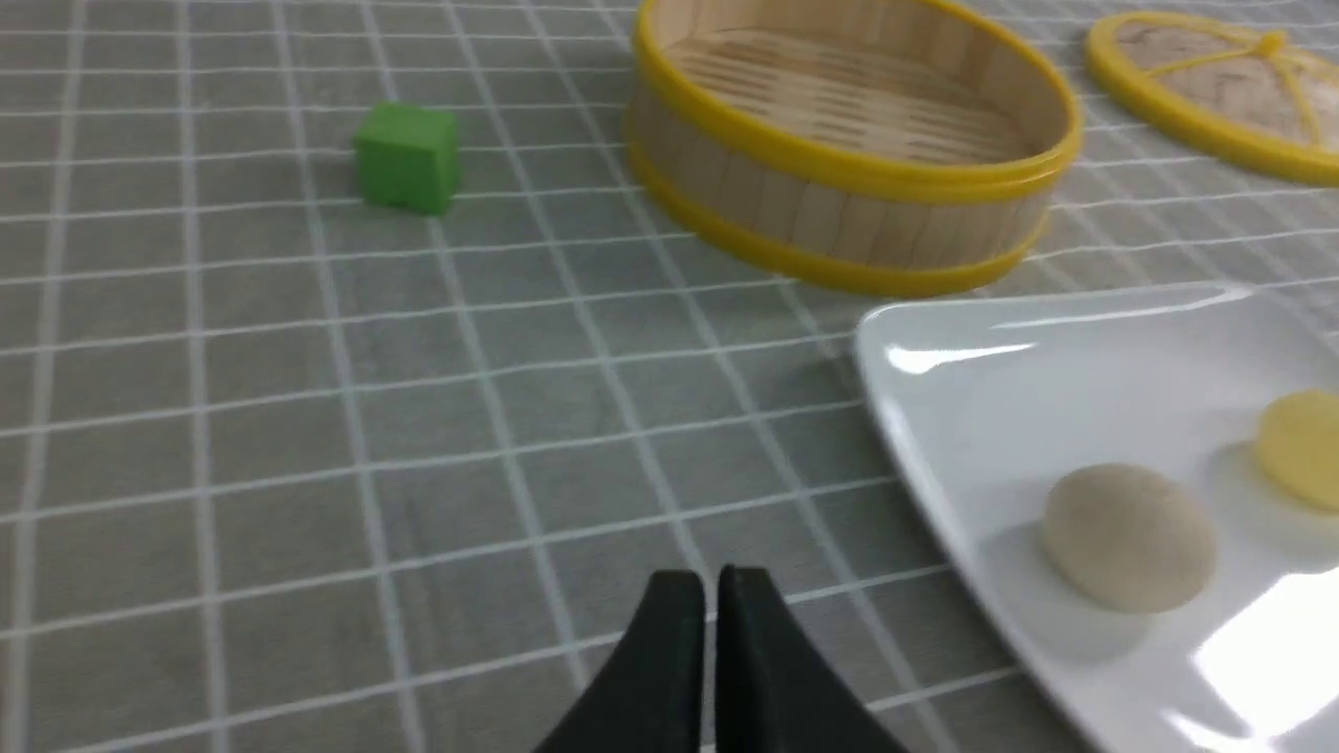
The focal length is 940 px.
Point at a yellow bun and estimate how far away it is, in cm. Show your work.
Pixel: (1299, 421)
Endpoints: (1296, 393), (1296, 496)
Apparent size = 496 - 393 = 103 px
True size ≈ 3.9 cm
Distance from the camera = focal length × true size / apparent size = 940 × 3.9 / 103 = 35.6 cm
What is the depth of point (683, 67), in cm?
50.2
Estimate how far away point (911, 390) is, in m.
0.374
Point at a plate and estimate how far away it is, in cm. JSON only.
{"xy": [1029, 388], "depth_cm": 38.9}
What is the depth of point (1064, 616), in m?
0.307
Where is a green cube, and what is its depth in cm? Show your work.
Pixel: (406, 134)
Endpoints: (397, 206), (417, 106)
Apparent size = √((417 - 397)² + (206 - 106)²) = 102 px
True size ≈ 4.3 cm
Distance from the camera = focal length × true size / apparent size = 940 × 4.3 / 102 = 39.6 cm
